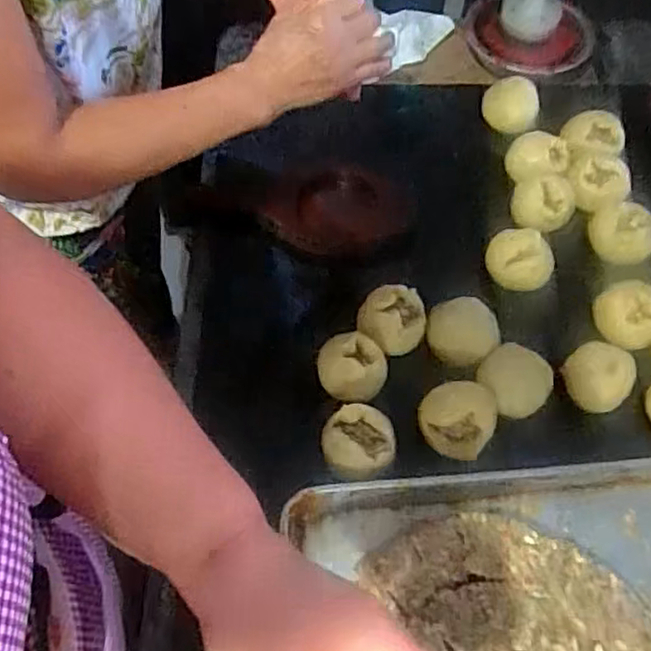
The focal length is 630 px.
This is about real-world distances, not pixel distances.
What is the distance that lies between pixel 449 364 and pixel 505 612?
0.256 metres

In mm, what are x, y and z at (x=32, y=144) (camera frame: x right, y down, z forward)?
(-219, -135, 474)

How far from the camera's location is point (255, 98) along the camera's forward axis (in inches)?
21.50

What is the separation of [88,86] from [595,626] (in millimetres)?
649

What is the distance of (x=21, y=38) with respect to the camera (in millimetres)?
452

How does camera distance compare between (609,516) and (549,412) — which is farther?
(549,412)

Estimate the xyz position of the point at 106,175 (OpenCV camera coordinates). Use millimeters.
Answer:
(-180, -124, 522)

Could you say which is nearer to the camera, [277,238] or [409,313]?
[409,313]

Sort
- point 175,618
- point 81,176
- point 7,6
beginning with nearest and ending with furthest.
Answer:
point 7,6 < point 81,176 < point 175,618

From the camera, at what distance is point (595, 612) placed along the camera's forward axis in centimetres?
54.9

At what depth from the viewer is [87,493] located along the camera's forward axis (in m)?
0.314

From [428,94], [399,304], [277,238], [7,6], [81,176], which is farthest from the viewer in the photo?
[428,94]

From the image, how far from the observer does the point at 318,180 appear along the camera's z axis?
2.713 feet

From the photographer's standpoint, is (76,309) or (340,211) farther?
(340,211)

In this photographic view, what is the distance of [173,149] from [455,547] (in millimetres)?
428

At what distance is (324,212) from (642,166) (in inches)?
19.22

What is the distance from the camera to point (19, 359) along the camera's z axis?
1.004 feet

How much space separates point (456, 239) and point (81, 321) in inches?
21.53

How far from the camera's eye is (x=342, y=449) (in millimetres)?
616

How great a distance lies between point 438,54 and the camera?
3.261 ft

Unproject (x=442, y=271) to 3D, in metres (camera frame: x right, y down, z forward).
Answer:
(0.151, -0.070, 0.816)

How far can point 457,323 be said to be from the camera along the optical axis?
69.5cm

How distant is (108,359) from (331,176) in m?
0.563
